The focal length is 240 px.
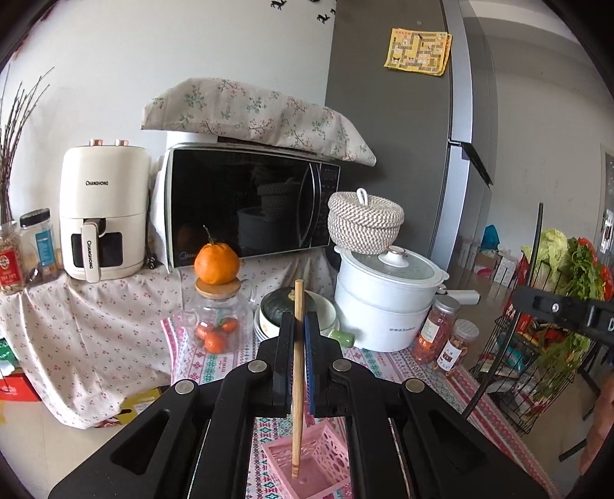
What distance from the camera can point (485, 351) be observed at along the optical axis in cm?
49.0

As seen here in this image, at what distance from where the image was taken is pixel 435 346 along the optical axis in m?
0.409

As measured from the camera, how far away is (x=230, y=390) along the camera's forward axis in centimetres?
6.5

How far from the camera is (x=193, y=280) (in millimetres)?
521

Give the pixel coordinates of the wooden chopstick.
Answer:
[297, 369]

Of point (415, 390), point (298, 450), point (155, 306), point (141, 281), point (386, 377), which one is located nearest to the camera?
point (415, 390)

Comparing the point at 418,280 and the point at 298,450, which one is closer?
the point at 298,450

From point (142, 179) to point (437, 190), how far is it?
78.0 centimetres

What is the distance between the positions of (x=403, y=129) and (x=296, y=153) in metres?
0.393

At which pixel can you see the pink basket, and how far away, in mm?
(326, 453), 204 mm

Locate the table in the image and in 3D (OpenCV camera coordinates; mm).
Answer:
(388,361), at (186, 216, 440)

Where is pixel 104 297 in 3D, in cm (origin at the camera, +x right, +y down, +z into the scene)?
(-43.3, 8.6, 38.6)

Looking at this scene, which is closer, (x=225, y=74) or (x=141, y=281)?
(x=141, y=281)

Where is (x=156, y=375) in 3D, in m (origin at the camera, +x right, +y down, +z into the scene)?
(-0.388, 0.313, 0.493)

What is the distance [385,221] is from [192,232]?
388 mm

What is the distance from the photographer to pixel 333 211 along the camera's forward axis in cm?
48.3

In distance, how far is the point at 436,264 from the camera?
2.067 ft

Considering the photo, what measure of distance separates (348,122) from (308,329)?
632mm

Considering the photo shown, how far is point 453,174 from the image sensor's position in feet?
1.775

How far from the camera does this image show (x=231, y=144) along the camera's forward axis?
429 millimetres
